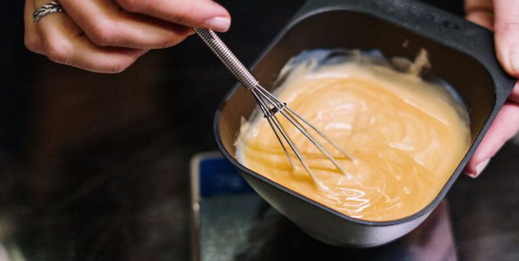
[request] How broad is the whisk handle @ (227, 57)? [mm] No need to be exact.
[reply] approx. 6 millimetres
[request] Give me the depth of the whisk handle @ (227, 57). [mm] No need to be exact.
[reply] approx. 376 millimetres
